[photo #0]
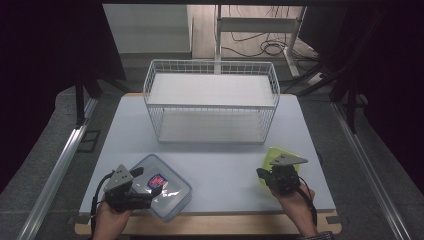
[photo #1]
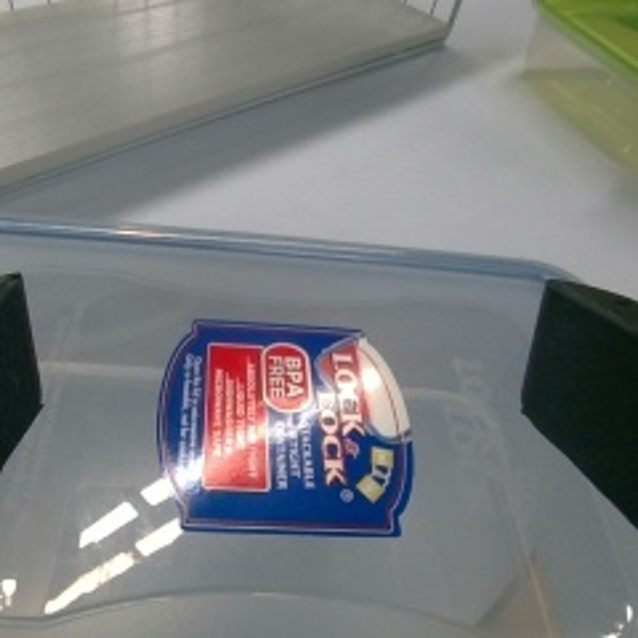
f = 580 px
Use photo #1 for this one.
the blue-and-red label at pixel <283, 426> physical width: 0.053 metres
